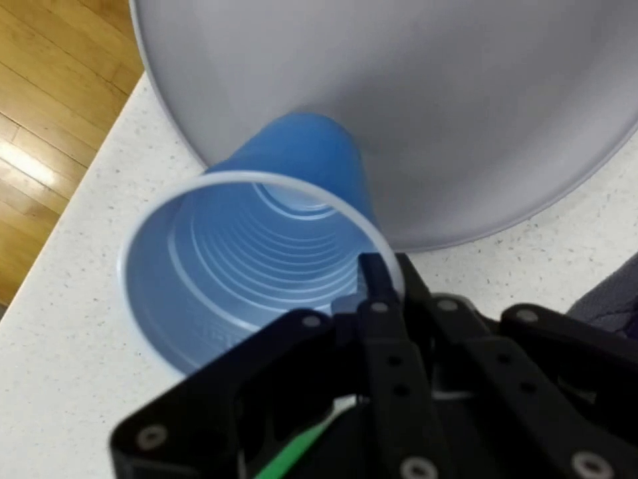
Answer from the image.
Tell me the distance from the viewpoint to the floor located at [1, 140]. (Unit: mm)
1184 mm
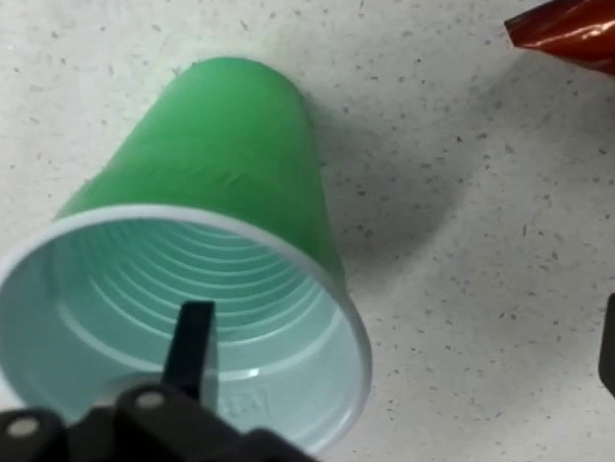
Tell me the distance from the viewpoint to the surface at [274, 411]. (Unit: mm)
204 mm
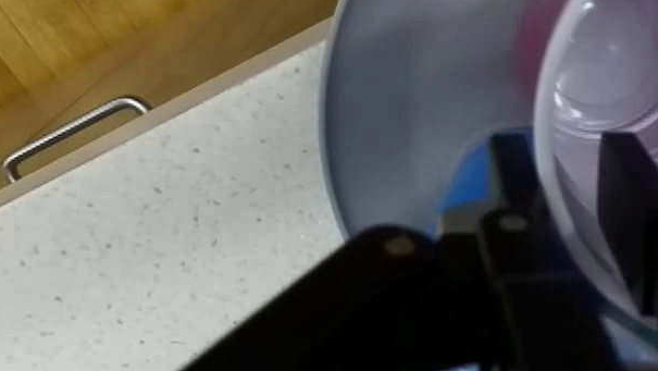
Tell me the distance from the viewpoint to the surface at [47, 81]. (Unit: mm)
1343 mm
